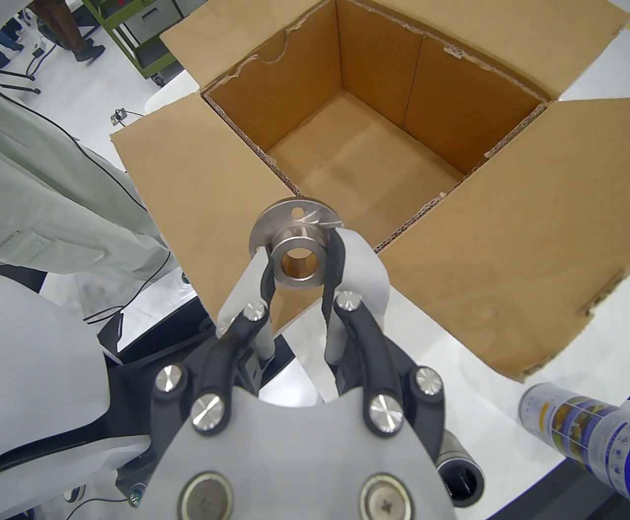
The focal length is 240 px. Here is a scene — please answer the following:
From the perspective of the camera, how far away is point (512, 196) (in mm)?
157

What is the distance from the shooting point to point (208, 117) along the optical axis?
0.267 metres

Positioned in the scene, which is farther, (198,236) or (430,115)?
(430,115)

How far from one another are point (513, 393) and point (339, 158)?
0.408 meters

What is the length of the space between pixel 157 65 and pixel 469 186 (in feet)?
6.623

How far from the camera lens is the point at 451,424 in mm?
274

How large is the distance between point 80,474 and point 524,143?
57.7 cm

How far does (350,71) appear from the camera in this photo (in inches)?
14.91

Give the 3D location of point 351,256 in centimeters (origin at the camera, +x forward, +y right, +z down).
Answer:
(10.3, 2.0, 0.3)

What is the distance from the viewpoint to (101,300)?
47.13 inches

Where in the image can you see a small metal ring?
[295, 216]

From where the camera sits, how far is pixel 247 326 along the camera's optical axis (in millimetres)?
83

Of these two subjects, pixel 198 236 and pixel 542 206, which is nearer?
pixel 542 206

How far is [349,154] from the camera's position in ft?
1.281

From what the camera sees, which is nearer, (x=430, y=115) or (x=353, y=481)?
(x=353, y=481)

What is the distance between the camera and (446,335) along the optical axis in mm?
301

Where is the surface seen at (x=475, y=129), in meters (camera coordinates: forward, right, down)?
(0.267, 0.208, -0.145)

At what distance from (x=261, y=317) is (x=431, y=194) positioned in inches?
13.62
